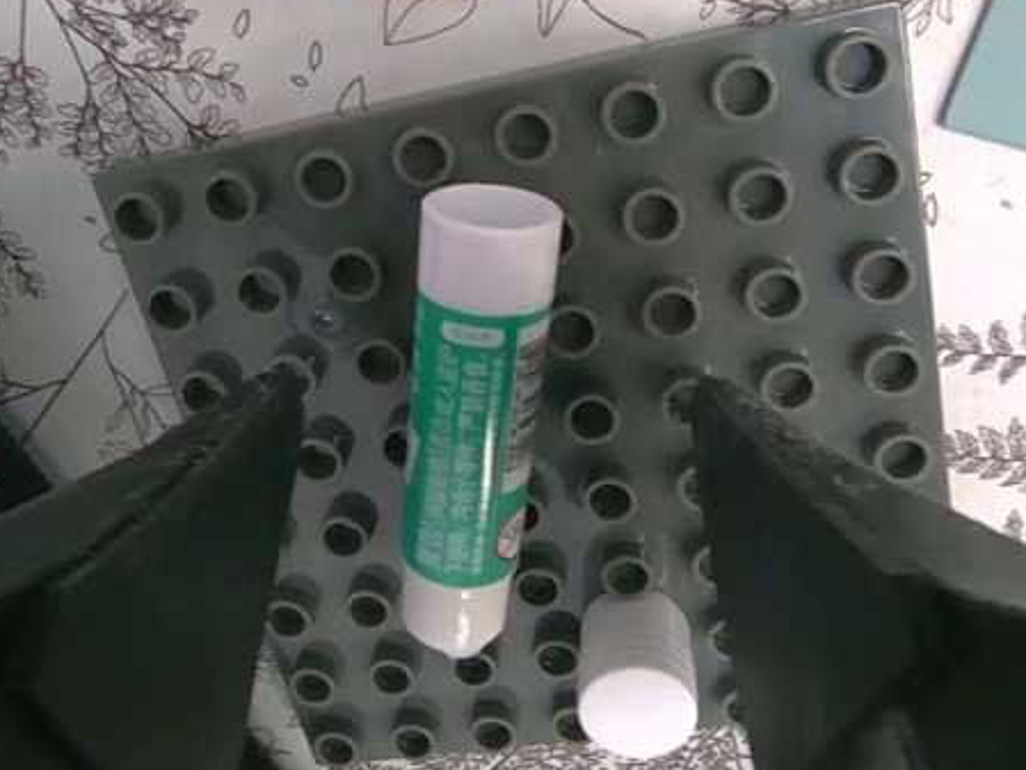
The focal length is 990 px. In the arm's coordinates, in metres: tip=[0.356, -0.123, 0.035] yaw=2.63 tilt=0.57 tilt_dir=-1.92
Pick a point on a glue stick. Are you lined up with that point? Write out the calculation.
Glue stick: pixel (487, 231)
Going straight down, the gripper lands at: (488, 399)
Gap right in the image ~ 0.002 m
Gap up in the image ~ 0.031 m
Image right, in the arm's axes = (cos(yaw), sin(yaw)) = (cos(2.63), sin(2.63)) = (-0.872, 0.490)
Image up, in the arm's axes = (-sin(yaw), cos(yaw)) = (-0.490, -0.872)
Move = gap right * image right + gap up * image up = 0.002 * (-0.872, 0.490) + 0.031 * (-0.490, -0.872) = (-0.017, -0.026) m
Target = tip + move = (0.356, -0.123) + (-0.017, -0.026) = (0.339, -0.149) m
Distance to move = sqrt((-0.017)**2 + (-0.026)**2) = 0.031 m
Lined up (within 0.02 m)? 0.031 >= 0.02, so no
